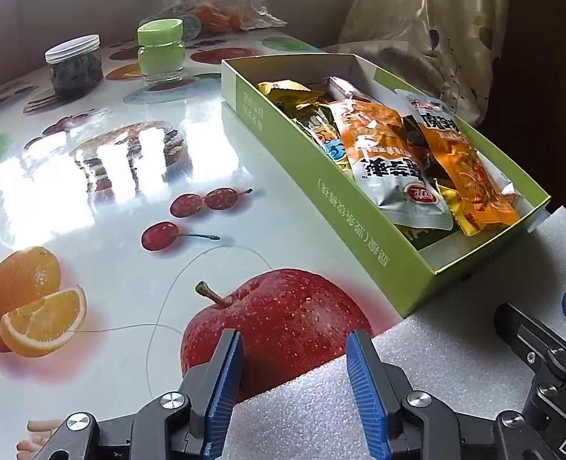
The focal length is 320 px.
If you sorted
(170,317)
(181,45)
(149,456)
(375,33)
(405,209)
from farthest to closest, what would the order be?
(375,33), (181,45), (405,209), (170,317), (149,456)

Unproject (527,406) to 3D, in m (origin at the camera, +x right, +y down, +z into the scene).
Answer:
(0.085, 0.059, 0.074)

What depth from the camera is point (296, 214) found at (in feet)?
0.589

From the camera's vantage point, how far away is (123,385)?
0.351ft

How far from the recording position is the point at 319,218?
0.179 m

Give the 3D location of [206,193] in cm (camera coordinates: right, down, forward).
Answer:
(-4.5, -2.2, 18.6)

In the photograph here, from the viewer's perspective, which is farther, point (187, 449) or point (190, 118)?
point (190, 118)

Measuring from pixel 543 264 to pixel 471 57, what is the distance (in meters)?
0.564

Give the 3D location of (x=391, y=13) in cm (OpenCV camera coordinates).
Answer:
(25.0, -52.2, 61.1)

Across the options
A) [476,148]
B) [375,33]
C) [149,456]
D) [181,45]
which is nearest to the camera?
[149,456]

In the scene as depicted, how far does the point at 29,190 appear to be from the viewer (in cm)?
18.0

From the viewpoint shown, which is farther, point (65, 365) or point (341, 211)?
point (341, 211)

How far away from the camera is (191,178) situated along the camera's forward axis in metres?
0.194

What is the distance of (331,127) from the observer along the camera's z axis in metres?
0.198

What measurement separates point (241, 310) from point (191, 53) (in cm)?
39.4

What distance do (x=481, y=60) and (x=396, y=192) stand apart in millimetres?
609

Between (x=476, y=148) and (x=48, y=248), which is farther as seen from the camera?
(x=476, y=148)

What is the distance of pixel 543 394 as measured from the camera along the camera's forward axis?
0.068 metres

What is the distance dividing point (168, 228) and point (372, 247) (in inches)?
4.13

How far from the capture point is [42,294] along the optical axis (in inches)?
5.06

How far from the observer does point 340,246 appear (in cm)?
16.6

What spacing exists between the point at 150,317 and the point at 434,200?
15.2 cm

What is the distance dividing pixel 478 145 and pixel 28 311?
12.32 inches
